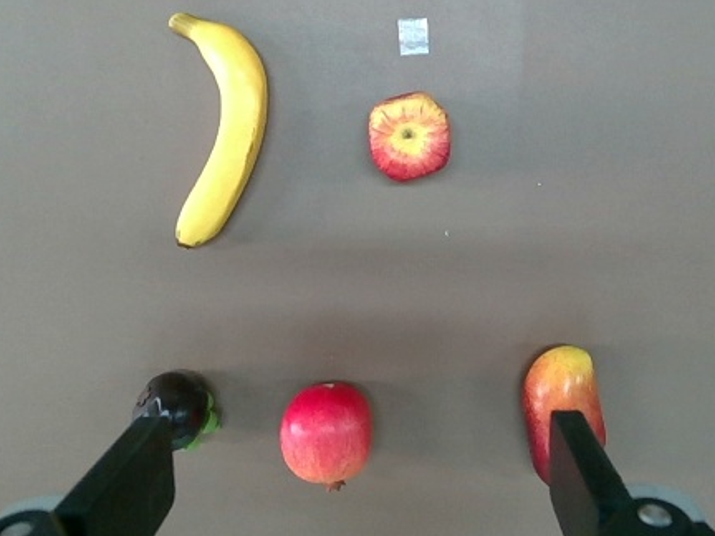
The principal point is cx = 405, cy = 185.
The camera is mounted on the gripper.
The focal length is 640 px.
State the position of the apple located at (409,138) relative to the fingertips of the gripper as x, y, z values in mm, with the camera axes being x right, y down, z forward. (13, -98, 319)
